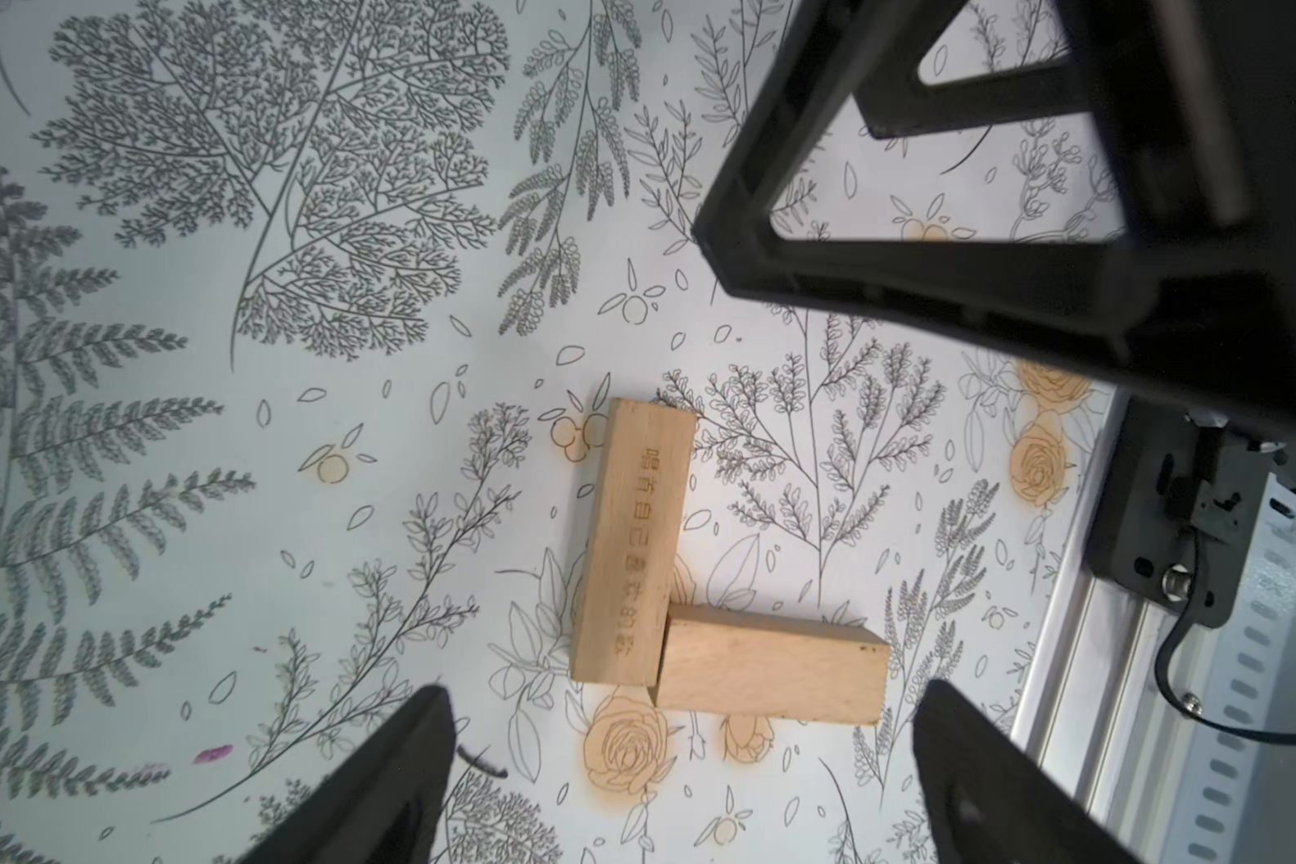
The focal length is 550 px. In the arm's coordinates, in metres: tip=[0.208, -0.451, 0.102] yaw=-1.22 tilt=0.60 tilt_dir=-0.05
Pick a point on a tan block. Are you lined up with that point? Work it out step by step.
Tan block: at (741, 663)
Going straight down, the gripper lands at: (618, 604)
Error right in the picture ≈ 0.037 m
Error up in the picture ≈ -0.020 m
Picture right, in the arm's axes = (cos(yaw), sin(yaw)) = (cos(-1.22), sin(-1.22)) = (0.344, -0.939)
Picture up, in the arm's axes = (-sin(yaw), cos(yaw)) = (0.939, 0.344)
Move = error right × picture right + error up × picture up = 0.037 × (0.344, -0.939) + (-0.020) × (0.939, 0.344) = (-0.006, -0.042) m
Target = tip + move = (0.208, -0.451) + (-0.006, -0.042) = (0.202, -0.493) m
Distance to move = √((-0.006)² + (-0.042)²) = 0.042 m
Lined up (within 0.02 m)? 0.042 ≥ 0.02, so no
